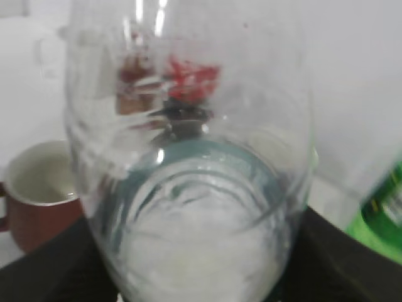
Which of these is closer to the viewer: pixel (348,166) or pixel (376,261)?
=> Pixel (376,261) is closer to the camera.
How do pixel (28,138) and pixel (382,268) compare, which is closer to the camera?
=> It looks like pixel (382,268) is nearer.
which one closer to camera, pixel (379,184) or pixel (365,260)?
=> Pixel (365,260), I think.
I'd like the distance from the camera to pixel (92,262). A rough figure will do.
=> 3 inches, roughly.
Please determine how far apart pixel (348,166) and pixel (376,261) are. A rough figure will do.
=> My estimate is 15 inches.
